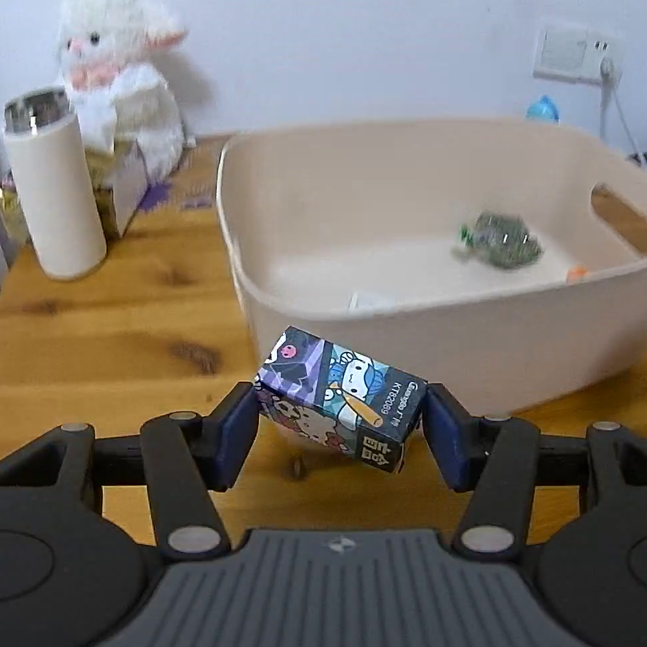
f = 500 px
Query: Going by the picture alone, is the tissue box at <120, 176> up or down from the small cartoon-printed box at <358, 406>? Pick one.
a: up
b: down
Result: a
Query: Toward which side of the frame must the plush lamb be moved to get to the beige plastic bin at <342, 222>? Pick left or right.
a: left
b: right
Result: b
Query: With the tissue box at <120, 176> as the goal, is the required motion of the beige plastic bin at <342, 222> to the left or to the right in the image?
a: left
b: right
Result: a
